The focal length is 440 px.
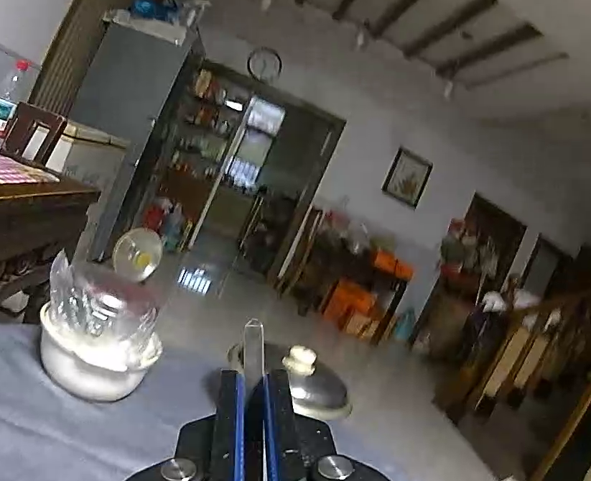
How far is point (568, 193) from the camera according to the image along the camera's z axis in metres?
5.245

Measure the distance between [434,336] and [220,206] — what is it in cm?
292.4

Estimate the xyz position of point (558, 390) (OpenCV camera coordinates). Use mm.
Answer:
(2261, 1197, 3099)

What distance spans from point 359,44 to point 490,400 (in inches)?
115.22

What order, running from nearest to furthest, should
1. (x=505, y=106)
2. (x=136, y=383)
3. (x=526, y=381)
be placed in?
1. (x=136, y=383)
2. (x=526, y=381)
3. (x=505, y=106)

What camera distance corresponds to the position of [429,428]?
2739 mm

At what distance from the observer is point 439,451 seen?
242.8cm

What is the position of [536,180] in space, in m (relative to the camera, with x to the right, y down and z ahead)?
(3.194, -0.820, 5.188)

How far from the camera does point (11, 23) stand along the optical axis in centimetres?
162.9

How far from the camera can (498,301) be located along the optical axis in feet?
9.971

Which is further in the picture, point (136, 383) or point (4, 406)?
point (136, 383)

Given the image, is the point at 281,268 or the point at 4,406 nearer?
the point at 4,406

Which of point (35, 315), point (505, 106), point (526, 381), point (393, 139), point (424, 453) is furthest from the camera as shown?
point (393, 139)

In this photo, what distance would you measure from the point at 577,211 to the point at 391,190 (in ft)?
9.624

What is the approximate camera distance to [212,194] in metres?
4.814

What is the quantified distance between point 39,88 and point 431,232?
14.287 feet

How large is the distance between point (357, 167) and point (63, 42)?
135.19 inches

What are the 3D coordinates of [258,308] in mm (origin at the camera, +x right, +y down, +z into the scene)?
(-321, 592, 3798)

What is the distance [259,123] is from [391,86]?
1.594 m

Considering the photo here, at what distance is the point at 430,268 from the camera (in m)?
5.169

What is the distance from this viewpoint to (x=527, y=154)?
200.88 inches

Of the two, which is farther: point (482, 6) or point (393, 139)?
point (393, 139)

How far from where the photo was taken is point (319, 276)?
470.3 cm
